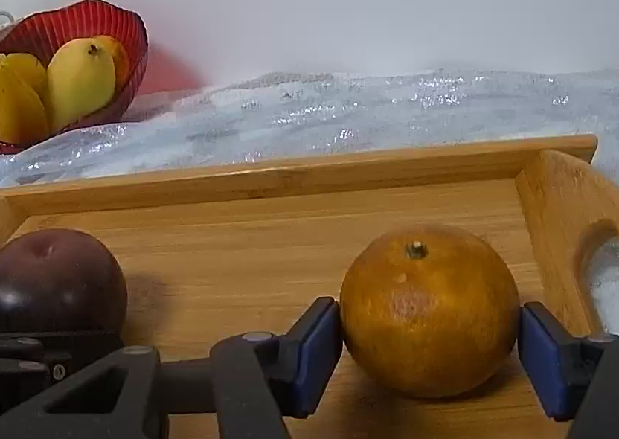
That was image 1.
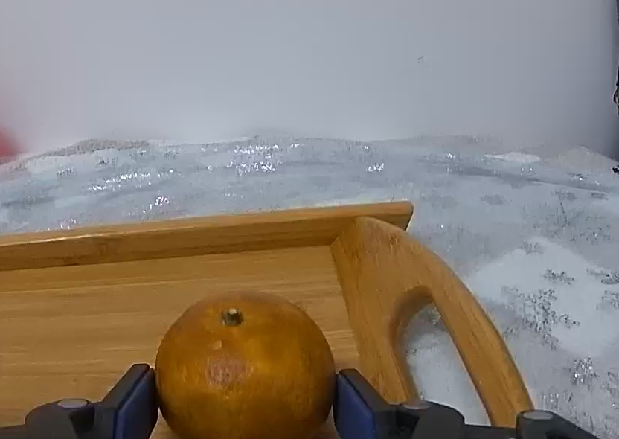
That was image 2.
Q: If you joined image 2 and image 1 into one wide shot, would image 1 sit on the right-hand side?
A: no
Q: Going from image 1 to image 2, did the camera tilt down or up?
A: up
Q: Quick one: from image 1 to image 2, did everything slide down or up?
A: down
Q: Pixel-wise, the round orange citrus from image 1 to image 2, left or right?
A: left
